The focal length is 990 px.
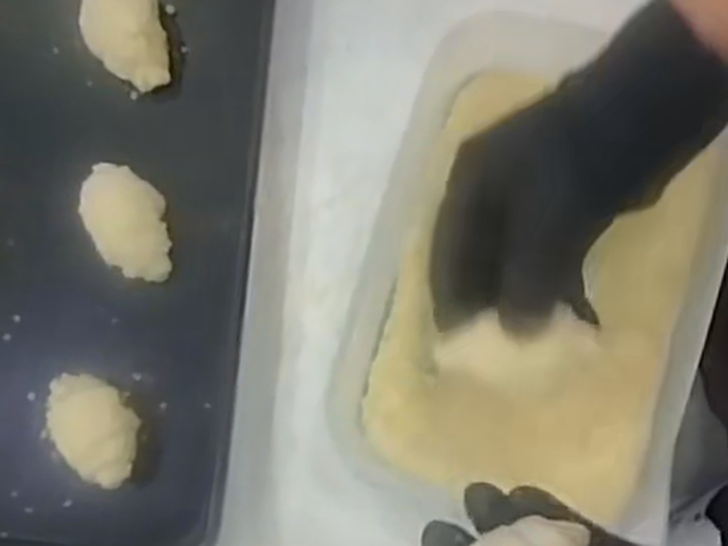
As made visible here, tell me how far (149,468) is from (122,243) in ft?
0.37

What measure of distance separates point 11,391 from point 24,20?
20.1 cm

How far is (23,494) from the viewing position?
0.51m

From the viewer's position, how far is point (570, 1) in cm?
52.3

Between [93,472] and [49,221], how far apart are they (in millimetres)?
140

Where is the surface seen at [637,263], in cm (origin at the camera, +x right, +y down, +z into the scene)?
(13.2, -0.5, 47.2)

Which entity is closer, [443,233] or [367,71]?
[443,233]

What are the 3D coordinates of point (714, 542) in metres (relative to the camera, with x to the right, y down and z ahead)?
(0.432, 0.333, 1.189)

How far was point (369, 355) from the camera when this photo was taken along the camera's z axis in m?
0.48

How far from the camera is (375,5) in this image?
531 mm

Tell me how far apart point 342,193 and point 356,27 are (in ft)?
0.30

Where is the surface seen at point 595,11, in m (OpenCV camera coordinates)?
(0.123, -0.139, 0.521)

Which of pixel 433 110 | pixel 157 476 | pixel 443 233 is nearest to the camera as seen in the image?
pixel 443 233

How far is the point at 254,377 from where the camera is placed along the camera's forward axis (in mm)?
506

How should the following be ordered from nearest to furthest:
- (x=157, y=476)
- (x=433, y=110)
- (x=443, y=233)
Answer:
(x=443, y=233) → (x=433, y=110) → (x=157, y=476)

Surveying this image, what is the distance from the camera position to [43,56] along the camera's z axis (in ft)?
1.80

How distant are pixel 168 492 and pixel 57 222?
0.16m

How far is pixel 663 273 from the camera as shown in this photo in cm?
46.9

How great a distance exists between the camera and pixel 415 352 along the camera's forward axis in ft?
1.60

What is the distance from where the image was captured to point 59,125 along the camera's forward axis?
0.54m

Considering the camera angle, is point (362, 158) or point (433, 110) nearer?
point (433, 110)

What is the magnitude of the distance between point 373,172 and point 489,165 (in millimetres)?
118

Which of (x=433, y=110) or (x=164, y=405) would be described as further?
(x=164, y=405)
